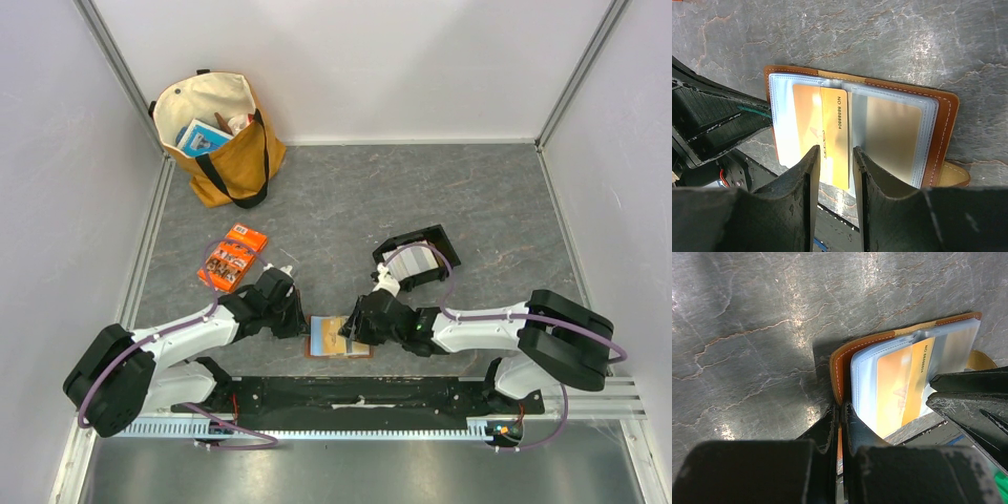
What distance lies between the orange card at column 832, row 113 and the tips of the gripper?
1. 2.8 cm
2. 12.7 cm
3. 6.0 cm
1
